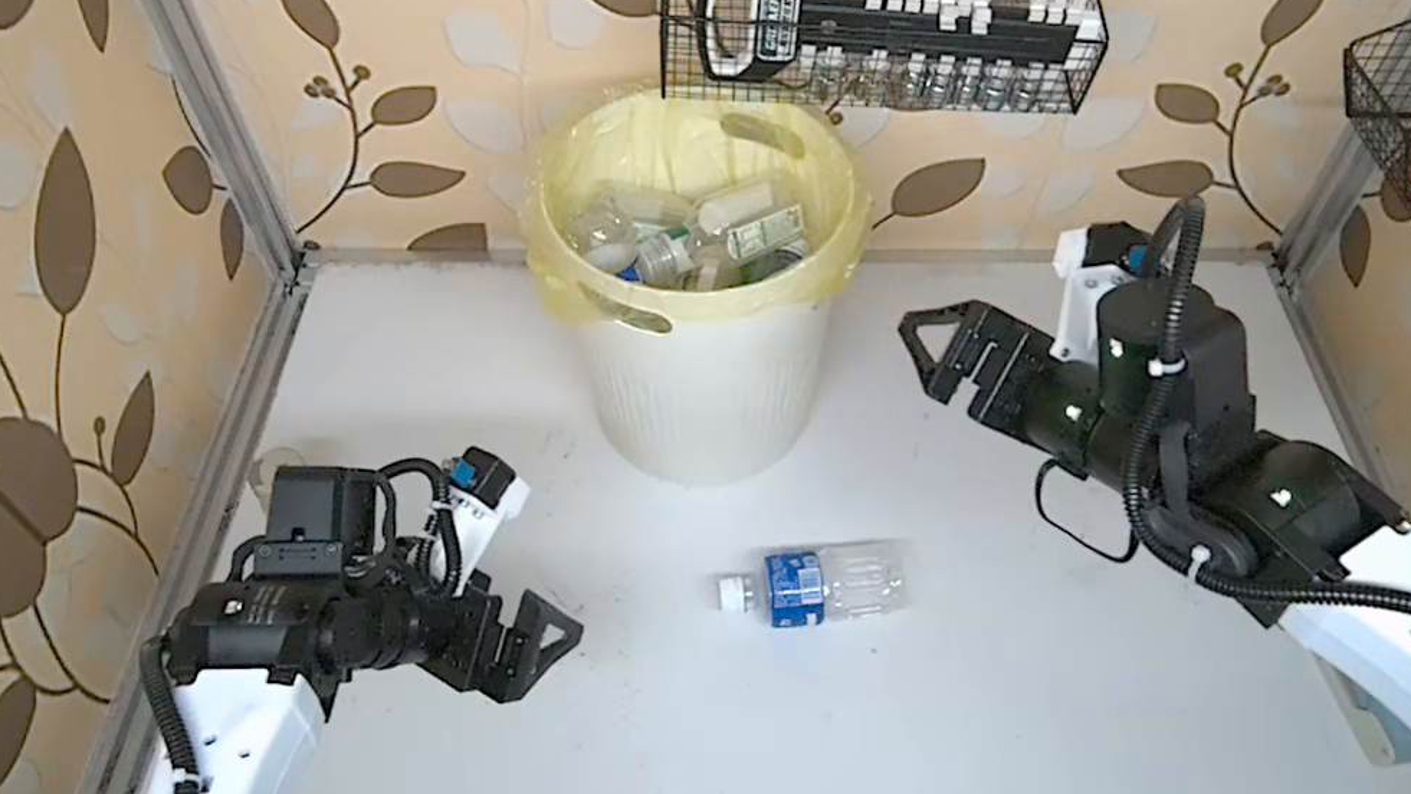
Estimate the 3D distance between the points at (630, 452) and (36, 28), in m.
0.608
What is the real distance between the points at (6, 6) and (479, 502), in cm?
54.1
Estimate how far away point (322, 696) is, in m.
0.548
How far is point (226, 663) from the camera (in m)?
0.519
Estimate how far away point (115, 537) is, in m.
0.946
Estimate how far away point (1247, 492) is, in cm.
51.8
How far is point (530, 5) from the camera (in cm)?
101.4
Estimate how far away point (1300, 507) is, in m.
0.506
